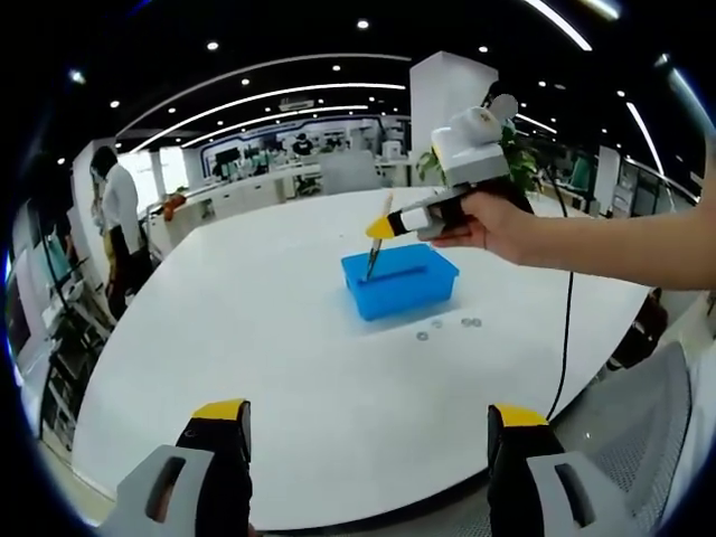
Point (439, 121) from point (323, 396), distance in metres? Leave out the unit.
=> 3.18
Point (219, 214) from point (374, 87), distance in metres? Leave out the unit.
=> 3.99
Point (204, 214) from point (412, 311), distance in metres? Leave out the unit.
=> 3.25
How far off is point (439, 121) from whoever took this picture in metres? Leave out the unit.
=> 2.34
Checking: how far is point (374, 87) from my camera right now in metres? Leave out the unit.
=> 3.57
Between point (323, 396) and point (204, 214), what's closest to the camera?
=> point (323, 396)
